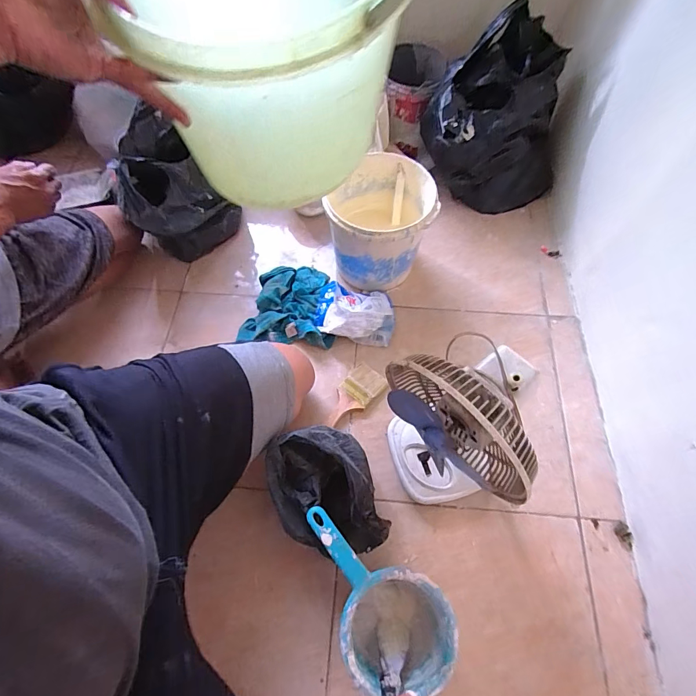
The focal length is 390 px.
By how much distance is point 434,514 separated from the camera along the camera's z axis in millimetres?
652

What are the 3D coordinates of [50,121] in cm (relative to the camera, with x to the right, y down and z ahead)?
(-73.1, -55.4, 96.2)

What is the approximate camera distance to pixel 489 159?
2.832ft

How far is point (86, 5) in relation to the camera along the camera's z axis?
1.037 ft

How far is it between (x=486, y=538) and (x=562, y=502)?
0.147m

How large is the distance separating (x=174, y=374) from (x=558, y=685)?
0.697m

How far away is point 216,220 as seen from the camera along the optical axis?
87.5cm

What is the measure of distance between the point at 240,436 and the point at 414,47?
3.250 feet

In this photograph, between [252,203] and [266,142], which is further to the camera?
[252,203]

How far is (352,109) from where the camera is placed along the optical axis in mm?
427

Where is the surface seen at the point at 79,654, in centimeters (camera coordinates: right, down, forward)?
(-17.4, 19.9, 24.7)

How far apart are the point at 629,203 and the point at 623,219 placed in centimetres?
2.8

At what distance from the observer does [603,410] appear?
720mm

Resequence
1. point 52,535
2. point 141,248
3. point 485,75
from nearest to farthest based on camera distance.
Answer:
1. point 52,535
2. point 485,75
3. point 141,248

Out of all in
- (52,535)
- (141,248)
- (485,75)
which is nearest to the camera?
(52,535)

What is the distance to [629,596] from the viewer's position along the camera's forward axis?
0.592 m

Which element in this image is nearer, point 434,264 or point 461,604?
point 461,604

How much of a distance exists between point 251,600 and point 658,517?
0.641 meters

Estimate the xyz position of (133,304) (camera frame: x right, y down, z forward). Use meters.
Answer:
(-0.471, -0.095, 0.852)

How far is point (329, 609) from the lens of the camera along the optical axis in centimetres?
59.1

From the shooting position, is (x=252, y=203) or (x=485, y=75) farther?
(x=485, y=75)

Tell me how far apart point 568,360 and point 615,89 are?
0.526m

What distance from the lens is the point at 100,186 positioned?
995 mm
